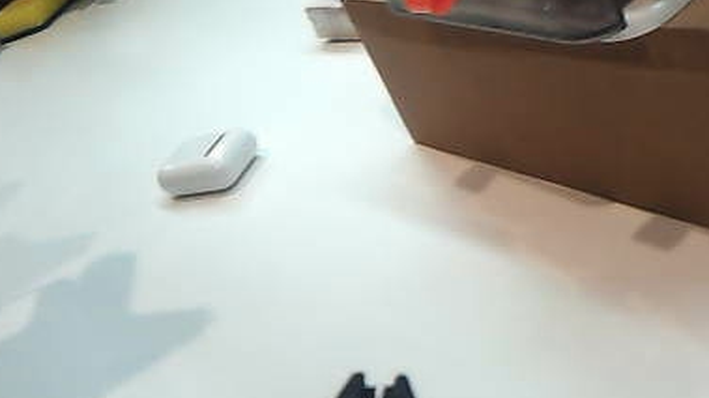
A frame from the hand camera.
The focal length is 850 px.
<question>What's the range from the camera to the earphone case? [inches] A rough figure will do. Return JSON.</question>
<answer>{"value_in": 19}</answer>
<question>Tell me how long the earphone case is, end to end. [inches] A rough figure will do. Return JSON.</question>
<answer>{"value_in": 2}</answer>
